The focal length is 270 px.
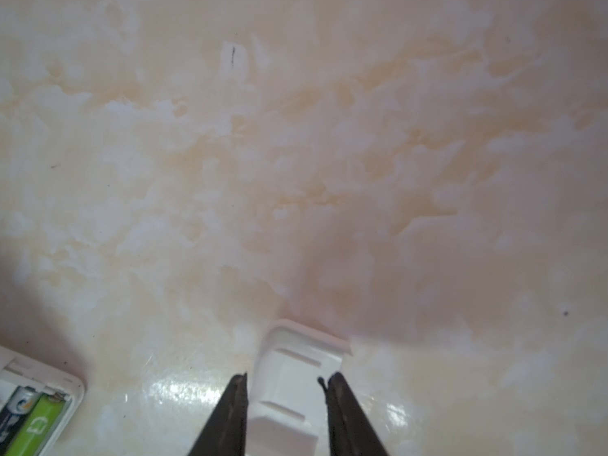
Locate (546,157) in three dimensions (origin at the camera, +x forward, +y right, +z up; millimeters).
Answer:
(119, 97, 26)

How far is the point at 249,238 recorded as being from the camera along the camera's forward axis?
0.405ft

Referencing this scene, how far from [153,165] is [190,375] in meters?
0.10

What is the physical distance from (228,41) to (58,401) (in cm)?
16.8

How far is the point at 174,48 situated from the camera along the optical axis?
4.74 inches

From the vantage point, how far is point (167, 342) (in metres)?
0.13

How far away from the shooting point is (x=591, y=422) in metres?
0.12

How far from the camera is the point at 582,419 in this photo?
12.4 cm

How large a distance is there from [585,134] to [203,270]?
0.17m

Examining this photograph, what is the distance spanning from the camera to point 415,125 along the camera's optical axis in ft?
0.39

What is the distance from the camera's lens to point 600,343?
4.80 inches

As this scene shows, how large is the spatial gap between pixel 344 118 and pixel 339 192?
0.03 m

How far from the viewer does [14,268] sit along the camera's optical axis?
0.13m

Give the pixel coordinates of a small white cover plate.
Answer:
[291,366]

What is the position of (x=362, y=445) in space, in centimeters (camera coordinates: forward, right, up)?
(6.3, 1.3, -4.7)
